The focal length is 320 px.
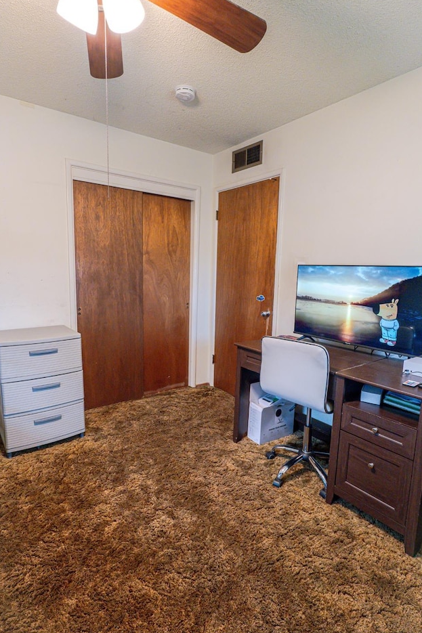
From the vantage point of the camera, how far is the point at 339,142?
232 cm

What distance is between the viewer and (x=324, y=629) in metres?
1.20

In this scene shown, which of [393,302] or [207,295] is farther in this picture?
[207,295]

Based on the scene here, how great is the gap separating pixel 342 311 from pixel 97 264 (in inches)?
82.0

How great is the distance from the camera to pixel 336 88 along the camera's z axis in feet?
7.01

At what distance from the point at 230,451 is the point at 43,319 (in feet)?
5.99

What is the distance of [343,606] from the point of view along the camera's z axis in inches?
50.5

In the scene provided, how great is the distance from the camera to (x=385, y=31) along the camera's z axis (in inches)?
63.8

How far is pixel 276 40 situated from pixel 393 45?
2.04ft

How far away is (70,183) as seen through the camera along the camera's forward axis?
2671 millimetres

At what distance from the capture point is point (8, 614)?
4.05 feet

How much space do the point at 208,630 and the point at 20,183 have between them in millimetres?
2891

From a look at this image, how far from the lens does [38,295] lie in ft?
8.57

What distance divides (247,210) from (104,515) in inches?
104

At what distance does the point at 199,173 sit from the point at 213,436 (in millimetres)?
2596

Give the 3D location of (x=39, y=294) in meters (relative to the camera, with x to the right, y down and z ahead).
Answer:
(-1.38, -0.18, 2.62)

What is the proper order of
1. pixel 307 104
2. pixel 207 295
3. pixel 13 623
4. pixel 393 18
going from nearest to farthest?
pixel 13 623 → pixel 393 18 → pixel 307 104 → pixel 207 295

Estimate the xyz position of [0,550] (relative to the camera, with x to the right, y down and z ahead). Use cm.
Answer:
(-98, 108, 150)

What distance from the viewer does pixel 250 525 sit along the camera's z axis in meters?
1.68

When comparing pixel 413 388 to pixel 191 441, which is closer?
pixel 413 388

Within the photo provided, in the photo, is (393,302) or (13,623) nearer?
(13,623)

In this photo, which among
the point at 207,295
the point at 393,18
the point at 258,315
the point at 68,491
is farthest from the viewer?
the point at 207,295

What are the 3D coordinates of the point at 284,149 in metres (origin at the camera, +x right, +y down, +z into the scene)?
(0.61, -1.40, 2.71)
